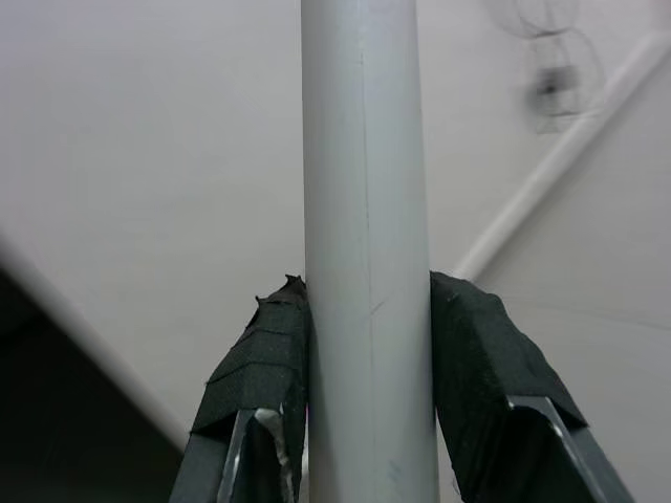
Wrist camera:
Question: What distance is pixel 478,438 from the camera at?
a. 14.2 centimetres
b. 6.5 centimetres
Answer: b. 6.5 centimetres

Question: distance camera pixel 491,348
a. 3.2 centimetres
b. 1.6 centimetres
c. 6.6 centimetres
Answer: c. 6.6 centimetres

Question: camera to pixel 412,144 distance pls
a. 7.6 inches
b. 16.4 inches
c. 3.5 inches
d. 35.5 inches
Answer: c. 3.5 inches

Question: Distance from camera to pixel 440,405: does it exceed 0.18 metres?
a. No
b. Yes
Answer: a. No

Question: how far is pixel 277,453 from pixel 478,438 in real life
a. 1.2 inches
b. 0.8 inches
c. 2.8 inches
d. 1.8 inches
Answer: a. 1.2 inches

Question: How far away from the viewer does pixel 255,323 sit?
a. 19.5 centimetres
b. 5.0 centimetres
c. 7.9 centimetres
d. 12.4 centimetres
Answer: c. 7.9 centimetres

